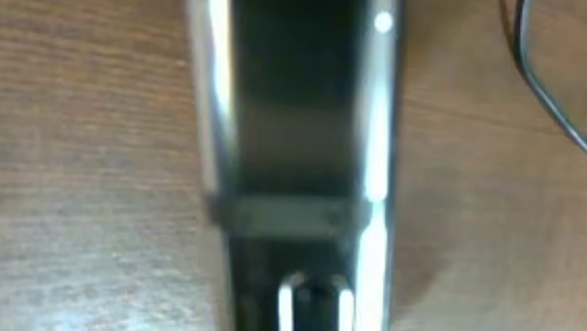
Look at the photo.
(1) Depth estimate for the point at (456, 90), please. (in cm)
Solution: 28.0 centimetres.
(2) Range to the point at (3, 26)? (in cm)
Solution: 16.1 centimetres.
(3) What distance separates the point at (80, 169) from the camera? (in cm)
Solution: 18.2 centimetres.
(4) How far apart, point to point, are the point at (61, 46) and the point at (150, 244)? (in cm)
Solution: 6.3 centimetres.
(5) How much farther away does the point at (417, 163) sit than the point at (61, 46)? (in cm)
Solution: 10.5 centimetres.
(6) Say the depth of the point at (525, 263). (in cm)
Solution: 36.4 centimetres.
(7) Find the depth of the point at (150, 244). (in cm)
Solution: 20.2 centimetres.
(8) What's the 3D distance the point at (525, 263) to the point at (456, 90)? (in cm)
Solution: 13.4 centimetres.
